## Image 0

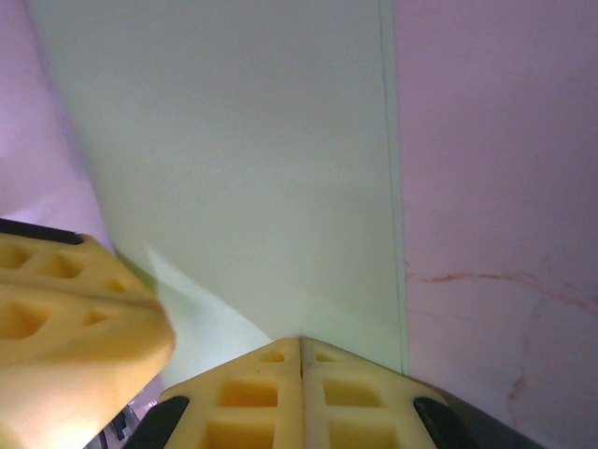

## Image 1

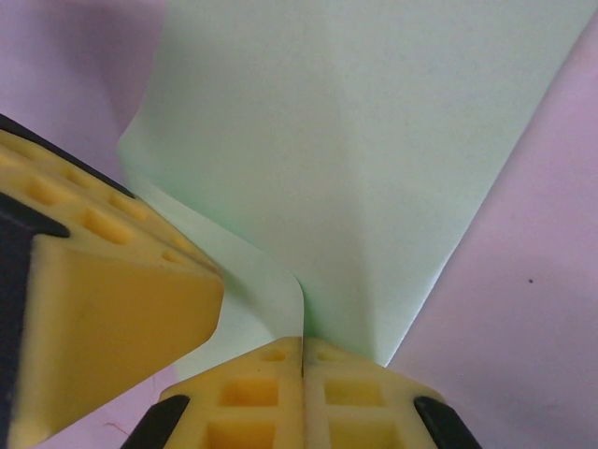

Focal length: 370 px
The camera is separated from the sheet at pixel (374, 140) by 3.2 in.
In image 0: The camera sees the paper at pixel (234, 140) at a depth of 3.3 in.
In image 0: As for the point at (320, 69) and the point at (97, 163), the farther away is the point at (97, 163).
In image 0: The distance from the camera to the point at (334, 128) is 2.5 in.
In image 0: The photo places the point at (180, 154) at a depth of 4.1 in.
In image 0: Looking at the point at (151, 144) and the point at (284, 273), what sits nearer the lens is the point at (284, 273).
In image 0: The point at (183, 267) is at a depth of 5.1 in.
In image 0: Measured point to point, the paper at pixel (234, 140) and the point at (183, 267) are 2.4 in apart.
